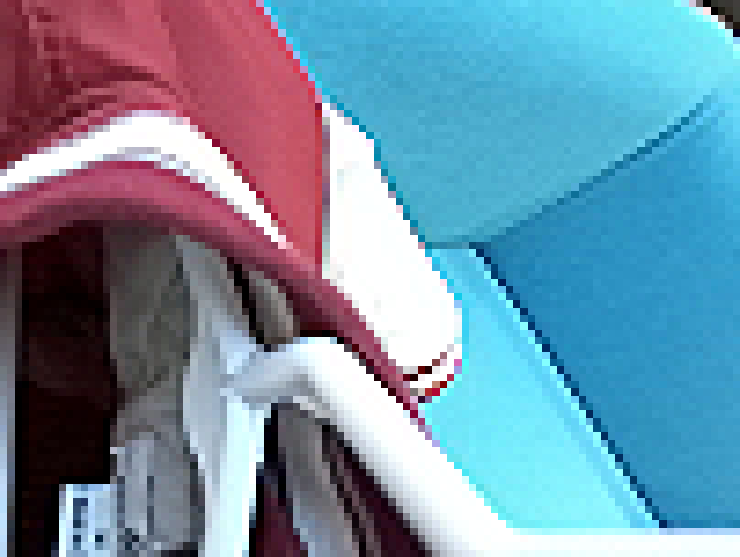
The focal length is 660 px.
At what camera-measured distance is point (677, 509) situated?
34.97 inches

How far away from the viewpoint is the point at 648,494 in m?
0.896

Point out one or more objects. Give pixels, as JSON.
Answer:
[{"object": "white hanger", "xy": [413, 472]}]

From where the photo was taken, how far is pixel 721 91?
0.729m

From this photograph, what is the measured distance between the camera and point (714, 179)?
749mm

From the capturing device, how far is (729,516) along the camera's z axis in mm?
865
